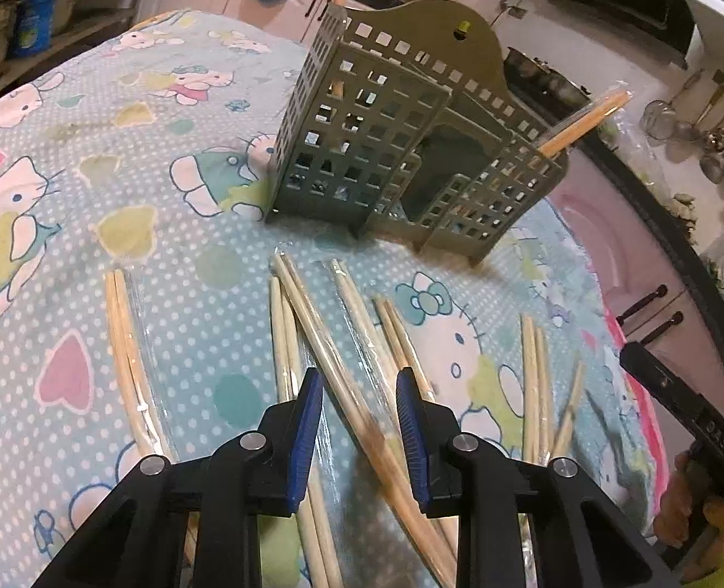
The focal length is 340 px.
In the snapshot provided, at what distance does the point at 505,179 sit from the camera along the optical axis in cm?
19.7

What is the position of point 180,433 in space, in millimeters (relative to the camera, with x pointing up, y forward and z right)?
(-50, 99, -64)

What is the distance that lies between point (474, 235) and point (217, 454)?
0.740 ft

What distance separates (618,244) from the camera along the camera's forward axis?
1.624 feet

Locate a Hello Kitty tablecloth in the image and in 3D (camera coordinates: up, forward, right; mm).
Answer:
(85, 224), at (35, 121, -136)

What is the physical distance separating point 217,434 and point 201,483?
0.047 metres

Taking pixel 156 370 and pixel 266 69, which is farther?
pixel 266 69

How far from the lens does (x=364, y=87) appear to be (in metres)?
0.135

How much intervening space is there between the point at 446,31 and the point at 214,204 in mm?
186

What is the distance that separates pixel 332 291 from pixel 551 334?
0.206 m

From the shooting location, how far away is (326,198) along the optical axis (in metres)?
0.189

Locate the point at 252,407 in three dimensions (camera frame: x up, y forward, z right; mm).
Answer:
(-44, 119, -42)

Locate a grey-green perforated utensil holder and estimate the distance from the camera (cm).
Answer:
(412, 159), 17.5 cm

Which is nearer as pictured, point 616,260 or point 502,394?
point 502,394

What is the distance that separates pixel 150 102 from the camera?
198 mm

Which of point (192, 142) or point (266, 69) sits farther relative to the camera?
point (266, 69)

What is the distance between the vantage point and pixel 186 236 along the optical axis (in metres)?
0.148

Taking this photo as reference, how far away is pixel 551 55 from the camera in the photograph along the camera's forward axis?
110.2 cm

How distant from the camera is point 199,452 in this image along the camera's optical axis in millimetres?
99
